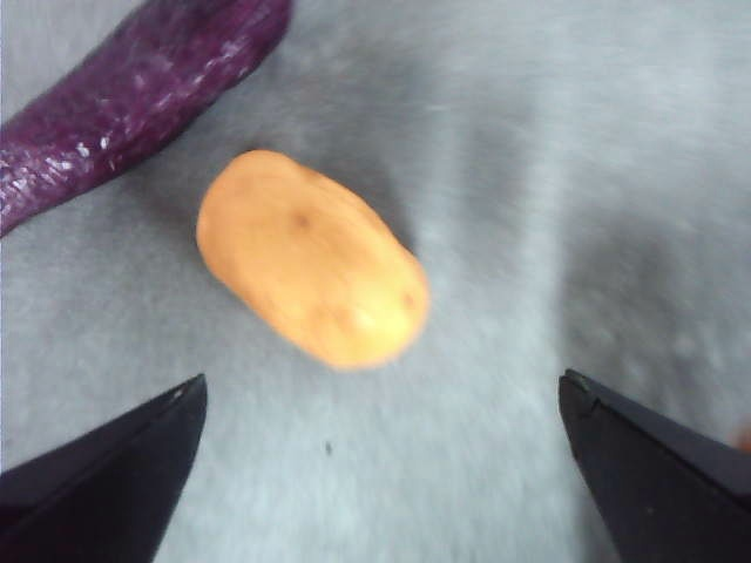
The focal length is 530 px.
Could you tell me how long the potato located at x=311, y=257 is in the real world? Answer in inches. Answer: 4 inches
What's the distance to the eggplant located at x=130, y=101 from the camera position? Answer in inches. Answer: 8 inches
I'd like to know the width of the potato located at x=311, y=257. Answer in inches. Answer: 2 inches
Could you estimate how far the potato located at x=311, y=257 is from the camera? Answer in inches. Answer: 7 inches
